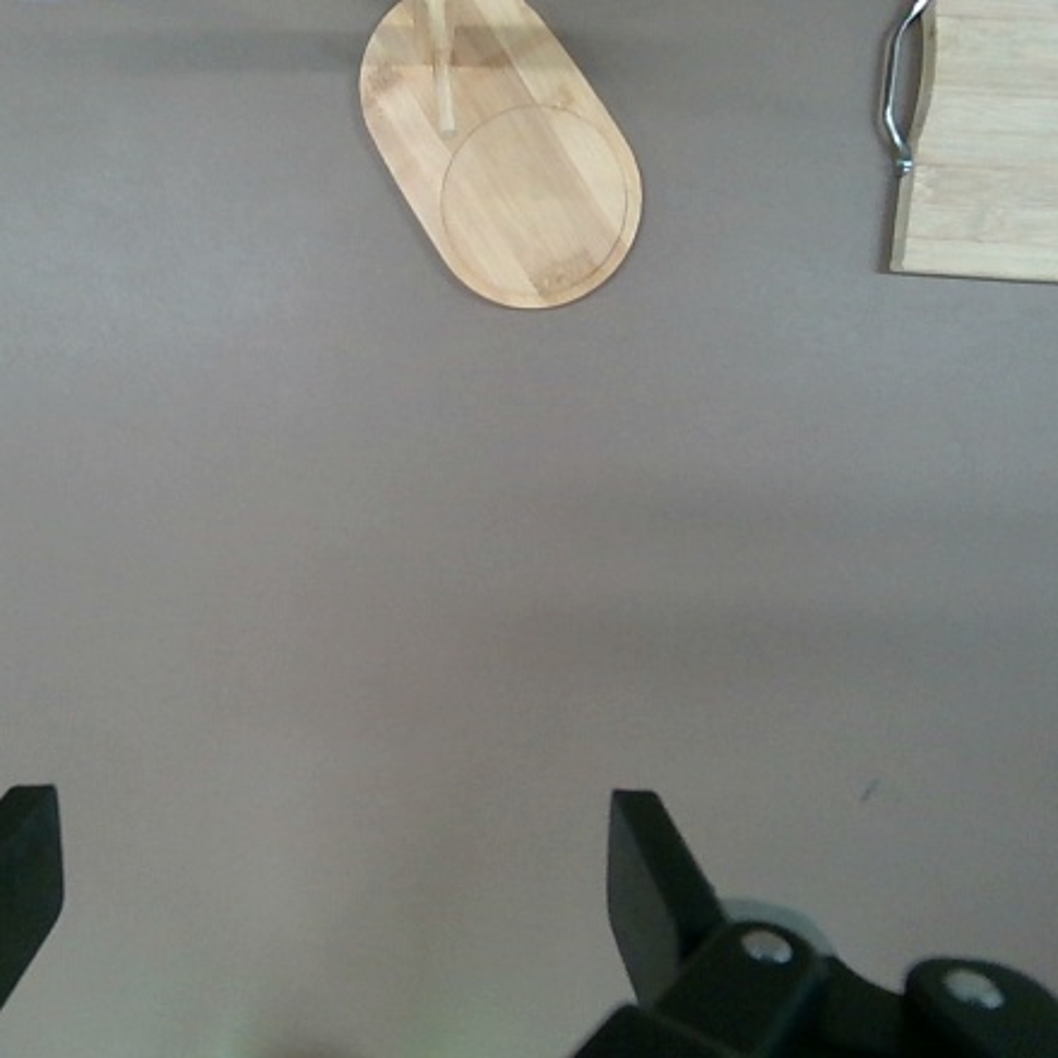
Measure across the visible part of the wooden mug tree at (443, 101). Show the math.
True size: about 12.9 cm
Edge pixels: (375, 146), (548, 33)
Size in pixels = sqrt((548 - 375)^2 + (146 - 33)^2) = 207 px
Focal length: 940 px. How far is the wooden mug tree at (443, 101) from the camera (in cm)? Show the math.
Distance = focal length * true size / size in pixels = 940 * 12.9 / 207 = 58.6 cm
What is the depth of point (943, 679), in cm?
64.3
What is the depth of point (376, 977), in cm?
68.2
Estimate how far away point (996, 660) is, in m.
0.64
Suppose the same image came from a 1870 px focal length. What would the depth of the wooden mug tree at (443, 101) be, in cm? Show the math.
Distance = focal length * true size / size in pixels = 1870 * 12.9 / 207 = 116.5 cm
